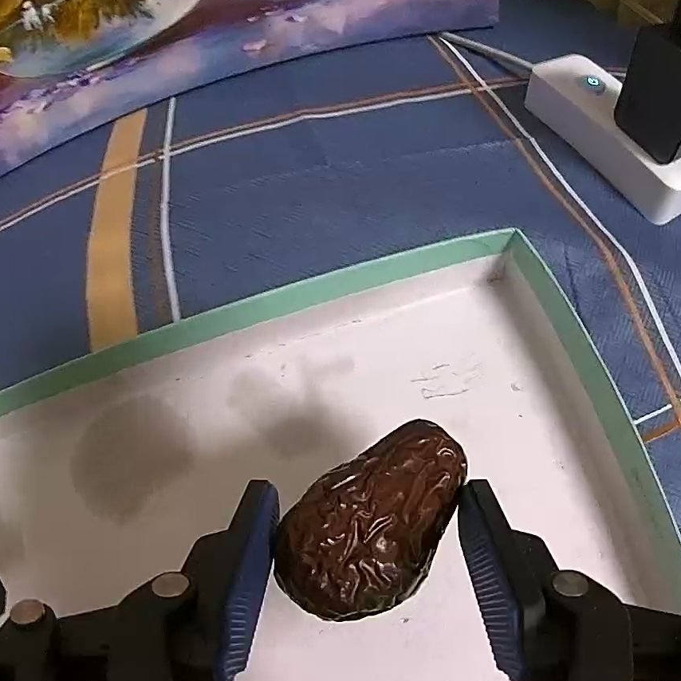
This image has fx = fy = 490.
(1) Suppose a caption reads 'the dark wrinkled avocado at <359, 541> appears on the right side of the white power strip at <572, 94>'. Is the caption correct?
Solution: no
(2) If this photo were converted to a disparity image with closer points shown lighter, which would be lighter, the white power strip at <572, 94> or the dark wrinkled avocado at <359, 541>?
Solution: the dark wrinkled avocado
(3) Is it wrong to say the dark wrinkled avocado at <359, 541> isn't to the left of the white power strip at <572, 94>?
Solution: yes
(4) If I tell someone to run a cable straight from the camera to one object, which needs more cable, the dark wrinkled avocado at <359, 541> or the white power strip at <572, 94>?
Solution: the white power strip
(5) To drag a selection box from the center of the white power strip at <572, 94> to the center of the dark wrinkled avocado at <359, 541> in top-origin pixel coordinates, would the y displacement be negative or positive?
Solution: positive
